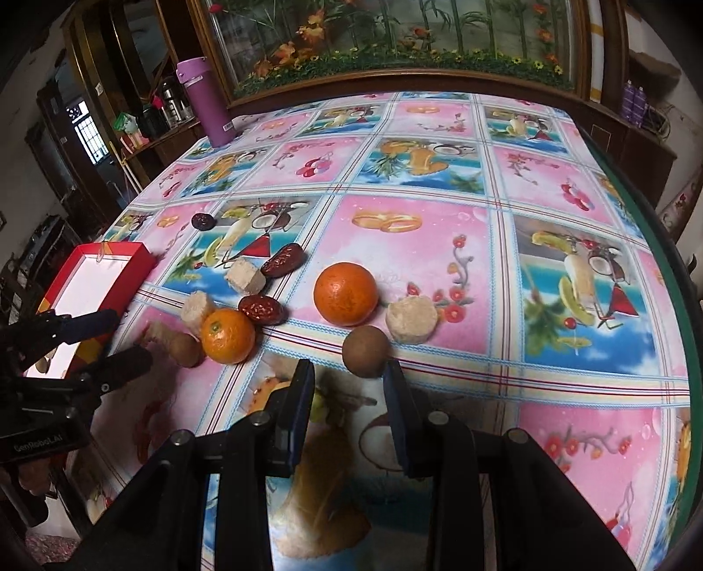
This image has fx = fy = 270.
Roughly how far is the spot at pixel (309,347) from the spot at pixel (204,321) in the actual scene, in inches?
about 2.5 inches
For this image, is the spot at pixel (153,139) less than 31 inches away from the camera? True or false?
false
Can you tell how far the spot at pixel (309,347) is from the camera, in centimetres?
about 14.9 centimetres
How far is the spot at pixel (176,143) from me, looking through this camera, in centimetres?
about 116.9 centimetres
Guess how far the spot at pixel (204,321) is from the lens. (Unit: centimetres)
about 14.2 centimetres
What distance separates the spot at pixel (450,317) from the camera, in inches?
about 5.7 inches
